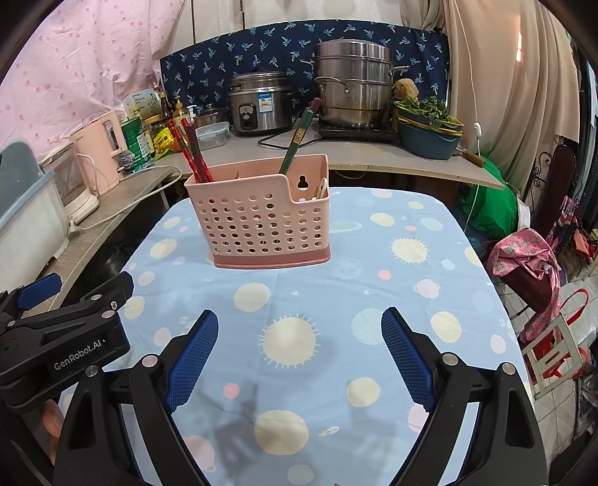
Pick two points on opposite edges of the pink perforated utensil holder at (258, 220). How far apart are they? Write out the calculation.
Actual span ≈ 15.8 cm
Opposite edges: (254, 160), (265, 268)
Apparent span = √((265 − 254)² + (268 − 160)²) = 109 px
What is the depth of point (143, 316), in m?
0.281
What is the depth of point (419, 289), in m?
0.288
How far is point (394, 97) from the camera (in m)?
0.715
